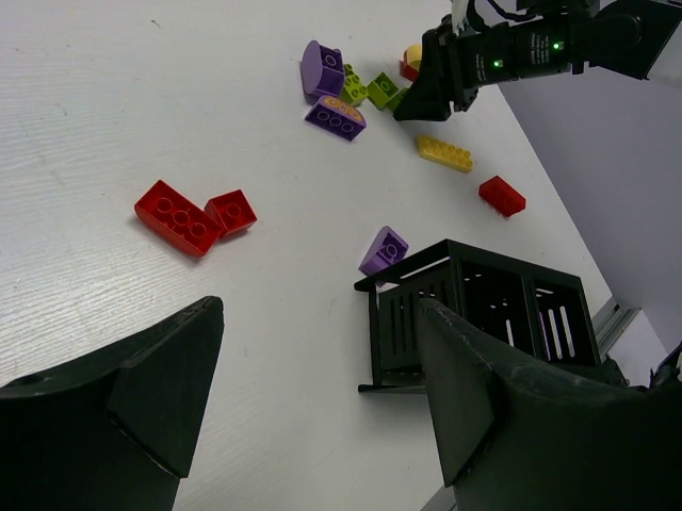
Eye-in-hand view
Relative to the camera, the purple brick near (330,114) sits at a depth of 18 inches.
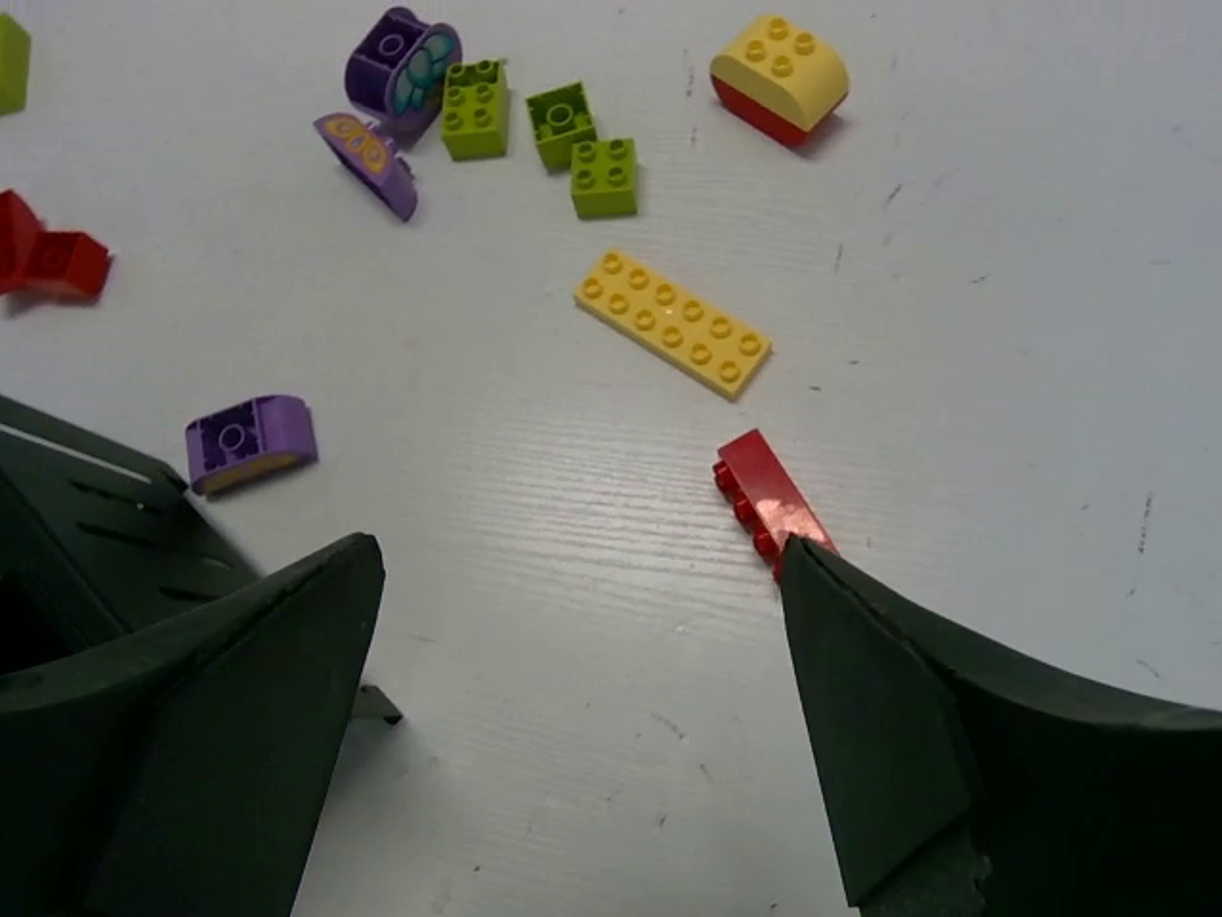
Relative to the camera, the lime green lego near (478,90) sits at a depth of 16 inches.
